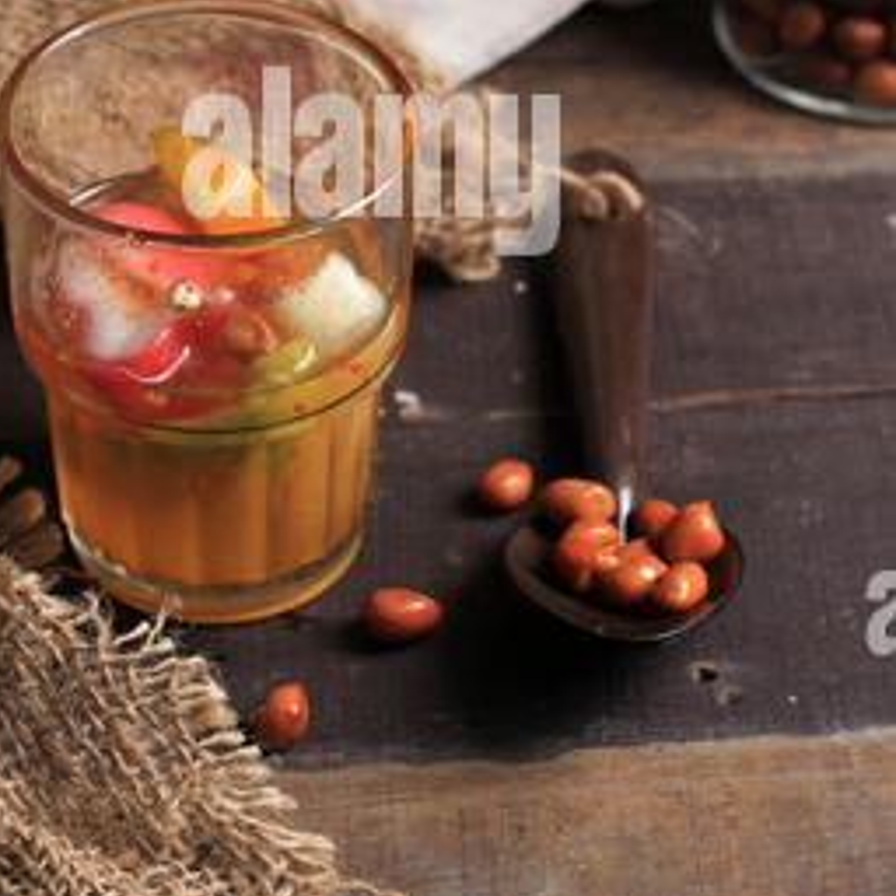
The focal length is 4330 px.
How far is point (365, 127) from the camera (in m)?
0.830
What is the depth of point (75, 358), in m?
0.814
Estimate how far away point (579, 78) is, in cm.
98.9
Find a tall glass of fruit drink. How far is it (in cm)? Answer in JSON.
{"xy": [208, 295], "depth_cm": 80.3}
